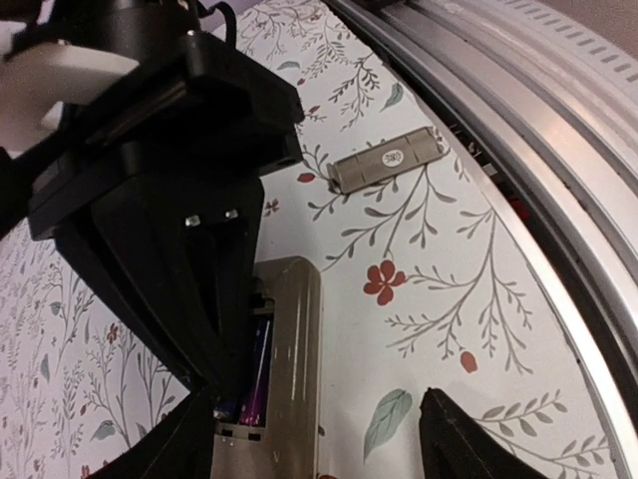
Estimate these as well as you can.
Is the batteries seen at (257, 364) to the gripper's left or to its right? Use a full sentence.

The batteries seen at (257, 364) lies to the gripper's left.

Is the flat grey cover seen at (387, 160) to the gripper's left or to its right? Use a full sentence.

The flat grey cover seen at (387, 160) lies to the gripper's right.

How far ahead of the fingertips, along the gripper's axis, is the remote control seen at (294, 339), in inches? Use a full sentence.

The forward distance from the fingertips along the gripper's axis to the remote control seen at (294, 339) is 1.4 inches.

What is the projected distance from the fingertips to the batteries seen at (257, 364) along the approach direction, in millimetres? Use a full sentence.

In the pointing direction, the distance still to close between the jaws and the batteries seen at (257, 364) is 27 millimetres.

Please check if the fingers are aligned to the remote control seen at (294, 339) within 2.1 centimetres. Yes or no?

yes

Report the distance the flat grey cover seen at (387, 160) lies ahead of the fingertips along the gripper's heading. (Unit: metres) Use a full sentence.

Only counting the approach direction, the flat grey cover seen at (387, 160) is forward of the fingertip plane by 0.107 metres.

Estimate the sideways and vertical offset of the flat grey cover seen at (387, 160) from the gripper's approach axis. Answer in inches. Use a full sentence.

In gripper coordinates, pointing the fingers straight at the flat grey cover seen at (387, 160) calls for a shift of 1.4 inches right and 1.9 inches up.

